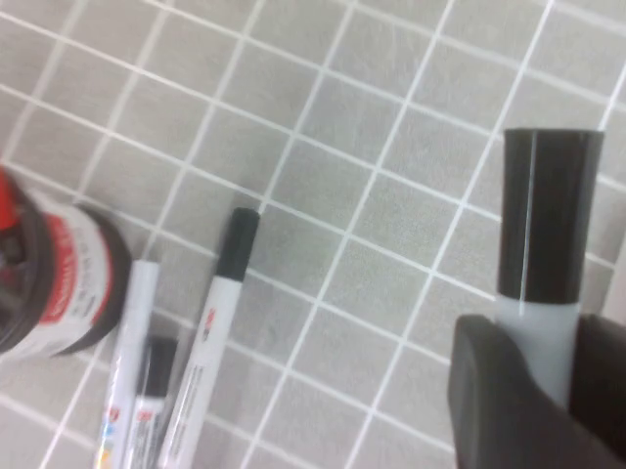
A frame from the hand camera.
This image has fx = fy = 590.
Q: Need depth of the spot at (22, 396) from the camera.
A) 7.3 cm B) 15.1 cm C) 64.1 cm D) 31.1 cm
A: D
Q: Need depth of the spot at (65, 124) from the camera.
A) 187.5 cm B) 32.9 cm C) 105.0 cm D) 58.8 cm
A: B
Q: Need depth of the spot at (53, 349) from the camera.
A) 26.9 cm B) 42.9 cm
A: A
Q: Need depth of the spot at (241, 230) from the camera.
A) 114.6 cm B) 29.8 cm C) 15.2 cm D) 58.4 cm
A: B
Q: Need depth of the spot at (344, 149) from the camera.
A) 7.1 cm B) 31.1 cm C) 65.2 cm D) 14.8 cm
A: B
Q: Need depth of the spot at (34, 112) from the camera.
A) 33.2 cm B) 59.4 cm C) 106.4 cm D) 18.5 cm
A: A
